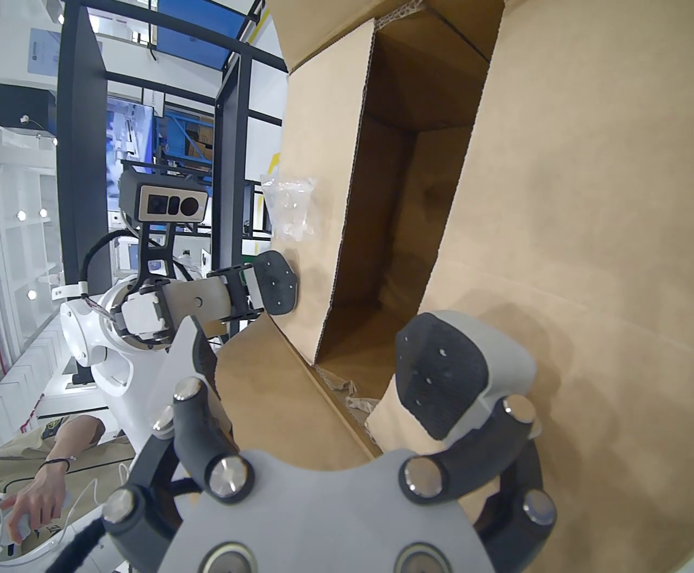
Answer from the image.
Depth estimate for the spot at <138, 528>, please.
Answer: 0.060 metres
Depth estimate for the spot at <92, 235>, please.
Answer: 0.649 metres
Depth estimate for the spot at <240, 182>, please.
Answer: 0.633 metres
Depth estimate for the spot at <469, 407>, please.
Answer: 0.074 metres
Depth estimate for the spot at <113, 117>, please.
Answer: 2.478 metres
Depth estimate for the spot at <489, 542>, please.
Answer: 0.060 metres
